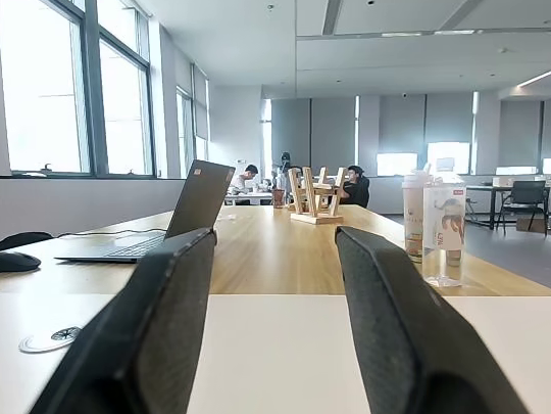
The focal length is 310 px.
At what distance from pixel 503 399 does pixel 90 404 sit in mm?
68

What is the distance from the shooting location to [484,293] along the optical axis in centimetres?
48.5

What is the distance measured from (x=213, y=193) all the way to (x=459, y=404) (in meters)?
0.89

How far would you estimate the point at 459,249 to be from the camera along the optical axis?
0.51 meters

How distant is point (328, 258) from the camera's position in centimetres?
74.8

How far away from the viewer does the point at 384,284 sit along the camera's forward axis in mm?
65

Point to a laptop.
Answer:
(199, 197)

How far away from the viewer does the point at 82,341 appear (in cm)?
5.7

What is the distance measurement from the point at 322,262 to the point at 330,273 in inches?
3.54

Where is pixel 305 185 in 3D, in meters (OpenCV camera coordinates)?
(0.132, -0.093, 1.373)

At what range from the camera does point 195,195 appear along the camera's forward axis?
799mm

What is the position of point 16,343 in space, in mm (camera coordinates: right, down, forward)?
(-277, 146, 315)

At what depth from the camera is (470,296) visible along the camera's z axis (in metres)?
0.45

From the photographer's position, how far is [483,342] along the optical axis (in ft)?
0.19

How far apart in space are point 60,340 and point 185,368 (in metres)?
0.34
